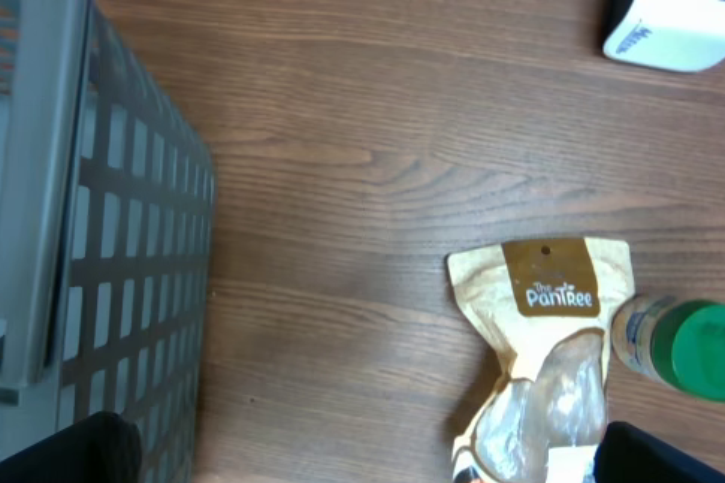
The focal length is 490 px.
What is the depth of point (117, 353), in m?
0.20
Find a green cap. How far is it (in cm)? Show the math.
Location: (712, 341)
Opposite edges: (699, 397), (722, 304)
Size in the image = √((722 - 699)² + (397 - 304)²) = 96 px
Physical size ≈ 6.4 cm
Depth = focal length · physical size / size in the image = 490 · 6.4 / 96 = 32.7 cm
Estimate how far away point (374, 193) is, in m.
0.41
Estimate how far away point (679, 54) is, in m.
0.37
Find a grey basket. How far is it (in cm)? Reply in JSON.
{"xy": [51, 184], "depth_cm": 12.6}
